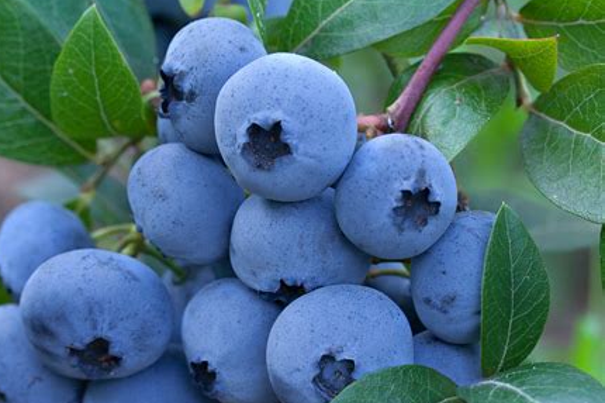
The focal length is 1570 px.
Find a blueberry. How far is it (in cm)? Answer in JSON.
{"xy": [96, 314], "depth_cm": 17.3}
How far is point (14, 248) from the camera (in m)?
0.19
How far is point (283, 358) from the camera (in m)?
0.16
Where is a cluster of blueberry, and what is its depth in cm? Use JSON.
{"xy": [249, 268], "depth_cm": 16.5}
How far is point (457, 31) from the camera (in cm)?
17.7
